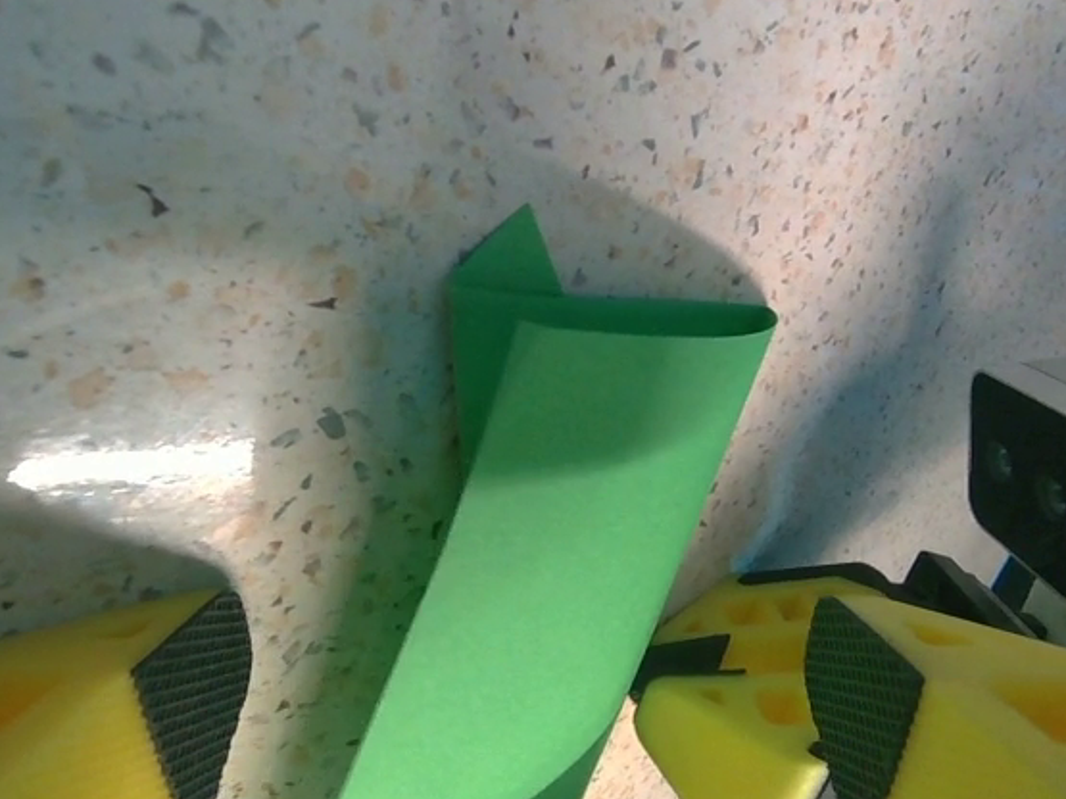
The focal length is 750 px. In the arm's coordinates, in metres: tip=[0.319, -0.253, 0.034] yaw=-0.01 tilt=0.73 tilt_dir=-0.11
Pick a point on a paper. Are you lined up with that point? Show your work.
Paper: pixel (573, 529)
Where the gripper would land if lowered straight down: (450, 559)
Error right in the picture ≈ 0.020 m
Error up in the picture ≈ -0.005 m, after correcting for the viewing angle (in raw pixels, the point is above the landing spot)
Picture right, in the arm's axes = (cos(yaw), sin(yaw)) = (cos(-0.01), sin(-0.01)) = (1.000, -0.010)
Picture up, in the arm's axes = (-sin(yaw), cos(yaw)) = (0.010, 1.000)
Move = error right · picture right + error up · picture up = 0.020 · (1.000, -0.010) + (-0.005) · (0.010, 1.000) = (0.020, -0.005) m
Goal = tip + move = (0.319, -0.253) + (0.020, -0.005) = (0.339, -0.258) m
Distance to move = √(0.020² + (-0.005)²) = 0.021 m
Lined up (within 0.02 m)? 0.021 ≥ 0.02, so no
